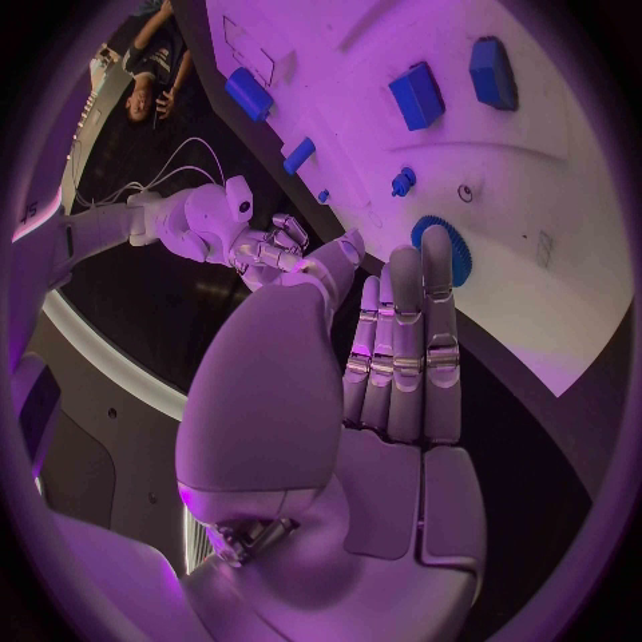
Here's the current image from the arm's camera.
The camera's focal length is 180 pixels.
Taking 20 centimetres as the threshold, is the spot at pixel column 467, row 171 beyond it from the camera? Answer in JSON.
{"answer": false}
Taking 6.7 centimetres as the threshold, is the spot at pixel column 420, row 205 beyond it from the camera? Answer in JSON.
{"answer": true}
Taking 10 centimetres as the threshold, is the spot at pixel column 264, row 123 beyond it from the camera? Answer in JSON.
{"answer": true}
Taking 38 centimetres as the threshold, is the spot at pixel column 368, row 221 beyond it from the camera? Answer in JSON.
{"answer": false}
